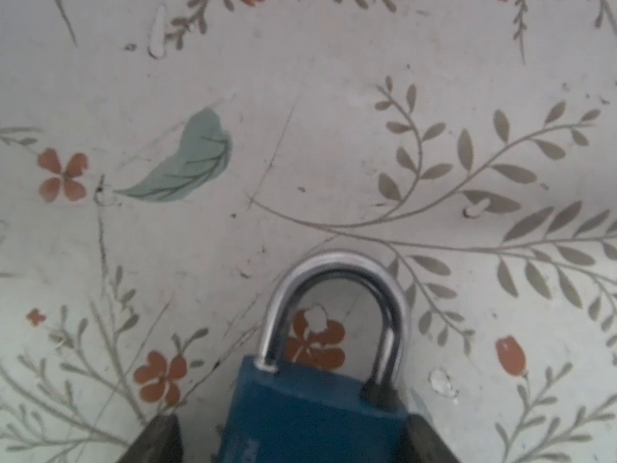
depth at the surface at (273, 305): 9 cm
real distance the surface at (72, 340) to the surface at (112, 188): 3 cm
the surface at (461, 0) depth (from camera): 9 cm
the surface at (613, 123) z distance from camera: 10 cm
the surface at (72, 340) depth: 10 cm
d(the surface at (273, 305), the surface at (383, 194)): 4 cm
